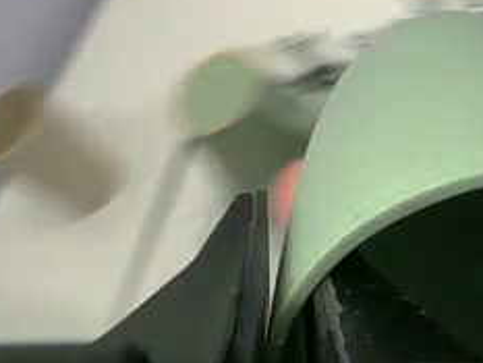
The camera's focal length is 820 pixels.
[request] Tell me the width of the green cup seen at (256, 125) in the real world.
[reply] 9.6 cm
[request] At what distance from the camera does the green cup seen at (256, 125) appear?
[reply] 56.2 cm
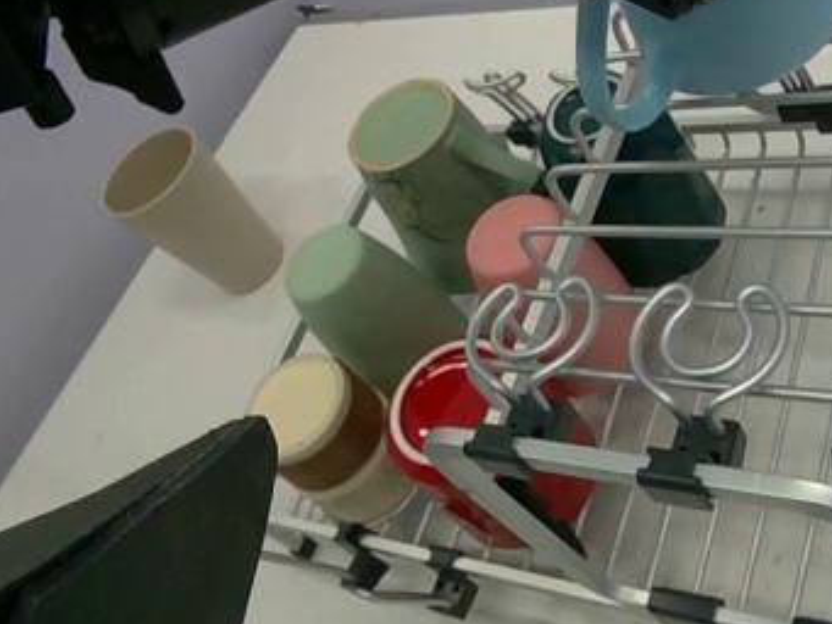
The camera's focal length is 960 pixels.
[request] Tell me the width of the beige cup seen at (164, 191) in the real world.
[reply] 7.1 cm
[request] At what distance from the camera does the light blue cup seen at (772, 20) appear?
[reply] 31.9 cm
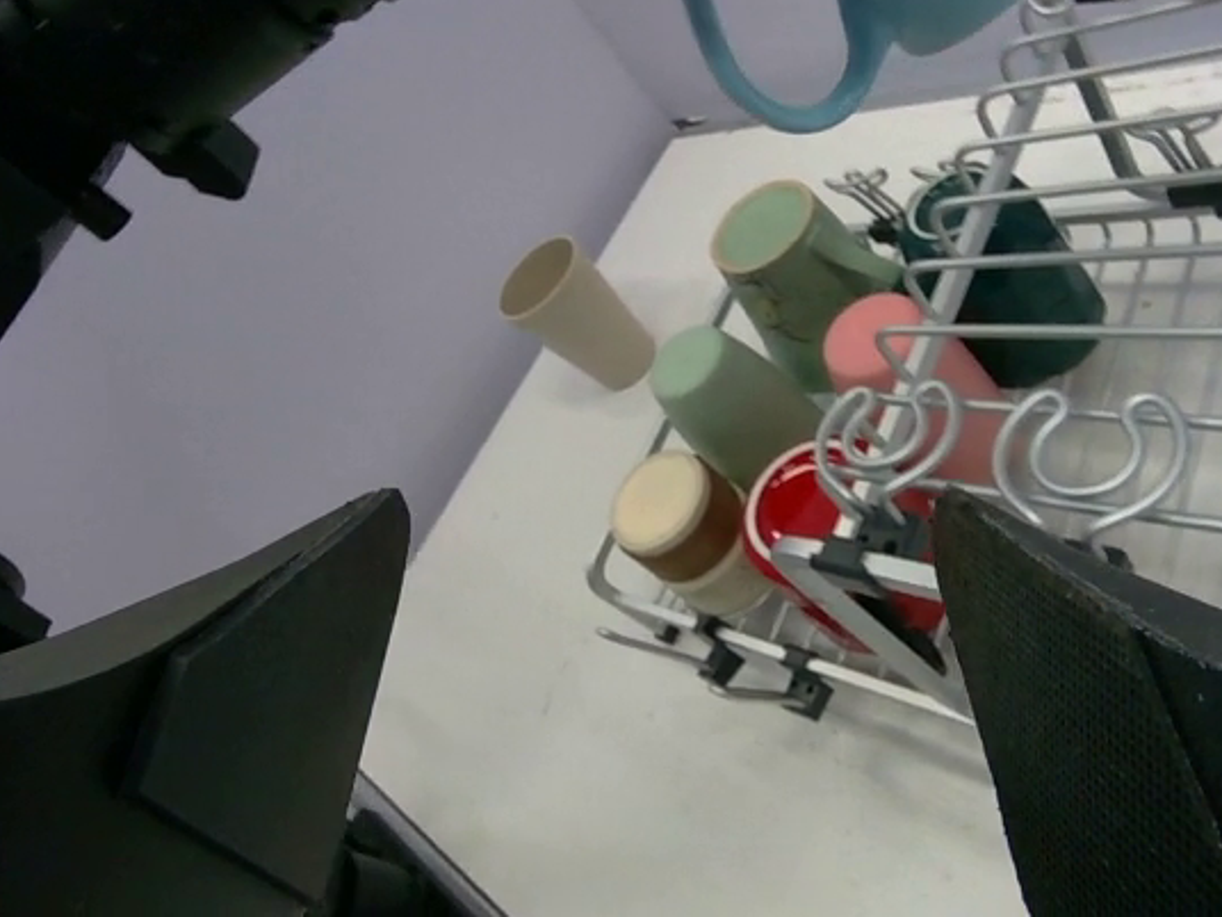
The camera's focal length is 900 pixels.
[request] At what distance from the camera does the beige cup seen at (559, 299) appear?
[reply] 70.9 cm
